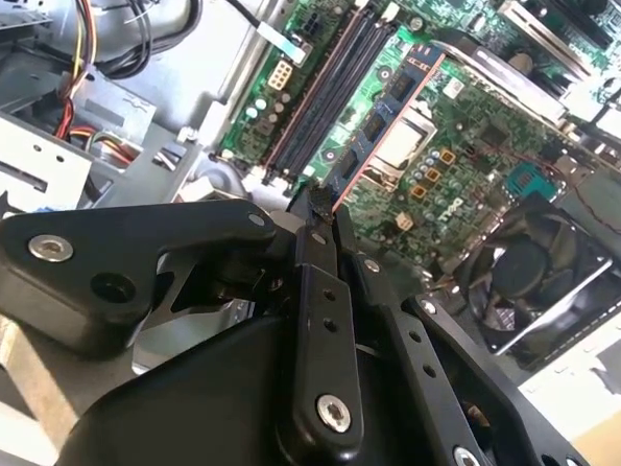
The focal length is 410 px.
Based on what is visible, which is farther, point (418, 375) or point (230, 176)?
point (230, 176)

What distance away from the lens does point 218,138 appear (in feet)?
1.125

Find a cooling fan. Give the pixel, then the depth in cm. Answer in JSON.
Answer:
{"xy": [535, 268], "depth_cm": 27.8}

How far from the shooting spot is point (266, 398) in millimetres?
69

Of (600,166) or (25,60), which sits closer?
(25,60)

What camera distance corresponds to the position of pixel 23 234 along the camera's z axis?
0.068m

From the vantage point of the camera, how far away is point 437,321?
0.111 m

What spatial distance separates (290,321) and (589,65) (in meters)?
0.337

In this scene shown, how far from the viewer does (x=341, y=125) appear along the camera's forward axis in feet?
1.091

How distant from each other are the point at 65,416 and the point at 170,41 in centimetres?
30.3

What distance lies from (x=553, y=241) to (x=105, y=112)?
1.033ft

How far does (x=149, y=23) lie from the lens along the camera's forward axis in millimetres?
282

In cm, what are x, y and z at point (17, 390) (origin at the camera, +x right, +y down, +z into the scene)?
(-5.2, 2.8, 7.1)

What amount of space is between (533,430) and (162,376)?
0.240ft

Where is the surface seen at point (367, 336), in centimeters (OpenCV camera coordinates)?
(1.4, 2.5, 10.0)

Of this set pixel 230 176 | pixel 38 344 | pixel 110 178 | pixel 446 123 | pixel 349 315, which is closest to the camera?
pixel 38 344

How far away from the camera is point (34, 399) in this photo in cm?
6.3

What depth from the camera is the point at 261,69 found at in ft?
1.014
